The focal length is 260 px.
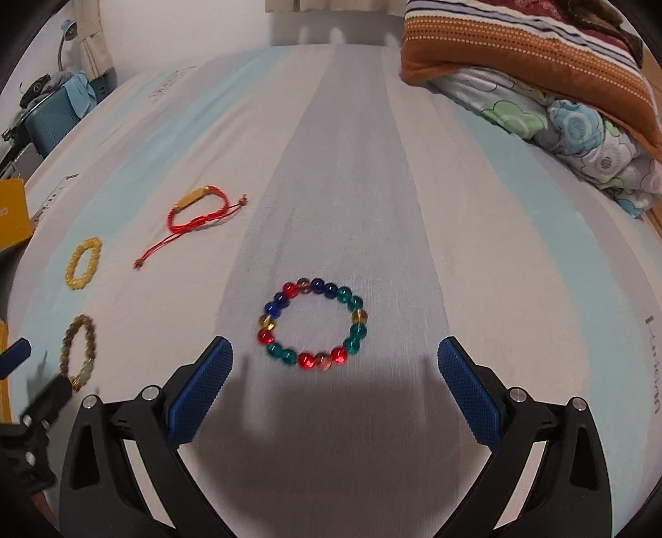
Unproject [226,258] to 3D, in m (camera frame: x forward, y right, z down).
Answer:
(0.176, -0.083, -0.008)

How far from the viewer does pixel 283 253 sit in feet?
0.60

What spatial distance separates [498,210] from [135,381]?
354mm

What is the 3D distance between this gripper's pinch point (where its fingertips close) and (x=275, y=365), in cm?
4.2

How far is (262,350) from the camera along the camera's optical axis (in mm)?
140

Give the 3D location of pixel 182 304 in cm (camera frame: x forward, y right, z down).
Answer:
(15.3, -10.8, 2.4)

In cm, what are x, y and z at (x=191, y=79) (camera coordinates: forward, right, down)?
(50.3, -43.6, -56.5)

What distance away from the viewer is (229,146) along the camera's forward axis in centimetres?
27.8

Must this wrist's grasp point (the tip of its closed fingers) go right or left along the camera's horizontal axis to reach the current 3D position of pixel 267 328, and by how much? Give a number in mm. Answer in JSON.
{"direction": "left", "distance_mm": 44}

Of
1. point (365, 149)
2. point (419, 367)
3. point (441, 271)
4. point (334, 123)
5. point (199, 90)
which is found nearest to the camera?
point (419, 367)

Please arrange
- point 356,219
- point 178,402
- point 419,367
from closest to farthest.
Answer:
1. point 178,402
2. point 419,367
3. point 356,219

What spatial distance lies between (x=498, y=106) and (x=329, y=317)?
56.8 centimetres

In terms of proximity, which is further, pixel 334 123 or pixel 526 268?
pixel 334 123

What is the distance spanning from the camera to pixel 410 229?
20.2 cm

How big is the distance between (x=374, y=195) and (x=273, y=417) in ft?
0.64

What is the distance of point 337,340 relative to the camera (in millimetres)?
147

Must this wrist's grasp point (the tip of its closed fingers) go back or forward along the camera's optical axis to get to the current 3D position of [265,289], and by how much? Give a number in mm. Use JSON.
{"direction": "forward", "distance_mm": 35}

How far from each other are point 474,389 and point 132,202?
34.3 centimetres

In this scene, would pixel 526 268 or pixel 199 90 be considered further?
pixel 199 90

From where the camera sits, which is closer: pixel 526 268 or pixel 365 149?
pixel 526 268

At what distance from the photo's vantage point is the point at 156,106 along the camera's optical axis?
0.43m

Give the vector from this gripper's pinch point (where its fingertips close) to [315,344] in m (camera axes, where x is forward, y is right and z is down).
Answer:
(0.016, -0.014, 0.007)

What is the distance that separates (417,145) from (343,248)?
0.21 meters

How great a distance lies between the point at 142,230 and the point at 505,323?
1.061 ft

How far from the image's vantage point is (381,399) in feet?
0.42

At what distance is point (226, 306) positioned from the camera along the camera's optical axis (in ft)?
0.51

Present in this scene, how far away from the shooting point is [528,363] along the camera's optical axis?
0.449 feet
